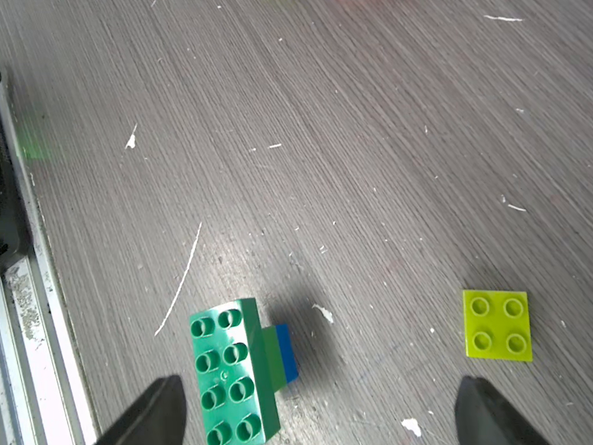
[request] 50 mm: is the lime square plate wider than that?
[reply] No
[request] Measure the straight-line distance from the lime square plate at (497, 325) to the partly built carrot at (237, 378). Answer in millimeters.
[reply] 135
